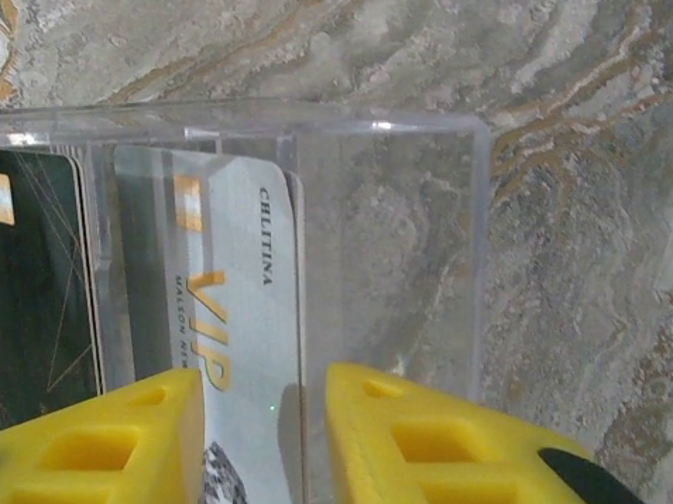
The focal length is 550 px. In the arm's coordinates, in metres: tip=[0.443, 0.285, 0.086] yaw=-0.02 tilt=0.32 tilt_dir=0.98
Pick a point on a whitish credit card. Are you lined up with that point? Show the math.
Whitish credit card: pixel (208, 219)
Where the gripper would land: (251, 356)
Error right in the picture ≈ -0.006 m
Error up in the picture ≈ 0.025 m
Picture right, in the arm's axes = (cos(yaw), sin(yaw)) = (cos(-0.02), sin(-0.02)) = (1.000, -0.020)
Picture up, in the arm's axes = (-sin(yaw), cos(yaw)) = (0.020, 1.000)
Move = error right × picture right + error up × picture up = -0.006 × (1.000, -0.020) + 0.025 × (0.020, 1.000) = (-0.005, 0.025) m
New position = tip + move = (0.443, 0.285) + (-0.005, 0.025) = (0.438, 0.310) m
Length of the move = √((-0.005)² + 0.025²) = 0.025 m
Lined up (within 0.02 m)? 0.025 ≥ 0.02, so no
